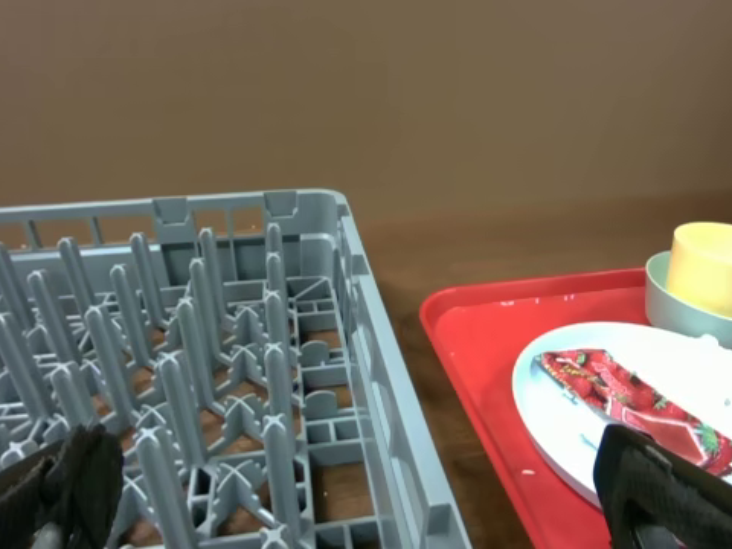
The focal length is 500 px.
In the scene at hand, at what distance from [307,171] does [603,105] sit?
388mm

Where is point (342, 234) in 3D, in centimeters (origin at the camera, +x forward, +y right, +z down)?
(38.0, -1.8, -3.1)

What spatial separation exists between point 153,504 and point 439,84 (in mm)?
525

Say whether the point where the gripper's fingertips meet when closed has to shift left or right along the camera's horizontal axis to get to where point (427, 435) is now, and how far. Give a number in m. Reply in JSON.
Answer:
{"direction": "right", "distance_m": 0.026}

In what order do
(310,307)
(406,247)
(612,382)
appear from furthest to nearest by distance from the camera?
(406,247) > (310,307) > (612,382)

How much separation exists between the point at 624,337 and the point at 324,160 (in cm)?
38.2

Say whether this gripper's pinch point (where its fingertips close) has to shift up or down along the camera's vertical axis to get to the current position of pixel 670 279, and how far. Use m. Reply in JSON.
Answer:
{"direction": "up", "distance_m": 0.030}

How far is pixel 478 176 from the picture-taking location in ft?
2.136

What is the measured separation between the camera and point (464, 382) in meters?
0.366

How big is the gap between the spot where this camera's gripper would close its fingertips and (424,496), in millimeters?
91

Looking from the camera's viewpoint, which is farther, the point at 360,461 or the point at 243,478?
the point at 360,461

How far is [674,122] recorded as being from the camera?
664 mm

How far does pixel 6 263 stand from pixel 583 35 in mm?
635

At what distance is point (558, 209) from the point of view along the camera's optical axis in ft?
2.177

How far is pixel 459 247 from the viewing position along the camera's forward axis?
56.5 centimetres

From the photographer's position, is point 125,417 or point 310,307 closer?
point 125,417

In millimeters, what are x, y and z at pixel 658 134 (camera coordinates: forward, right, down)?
(669, 394, -189)

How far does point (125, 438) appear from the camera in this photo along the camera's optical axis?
0.316 metres

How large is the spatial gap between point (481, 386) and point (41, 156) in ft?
1.721

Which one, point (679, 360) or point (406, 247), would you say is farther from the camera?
point (406, 247)

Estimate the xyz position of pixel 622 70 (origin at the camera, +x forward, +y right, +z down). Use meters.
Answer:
(0.616, 0.320, -0.254)

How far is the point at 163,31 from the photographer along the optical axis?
0.505 m

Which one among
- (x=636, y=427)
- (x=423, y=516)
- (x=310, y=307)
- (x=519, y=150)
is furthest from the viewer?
(x=519, y=150)

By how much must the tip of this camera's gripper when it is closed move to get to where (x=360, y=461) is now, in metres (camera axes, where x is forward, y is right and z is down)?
(0.206, -0.001, 0.080)

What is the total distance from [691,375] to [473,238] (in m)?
0.276

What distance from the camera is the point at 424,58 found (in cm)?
56.7

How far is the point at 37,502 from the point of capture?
0.071 m
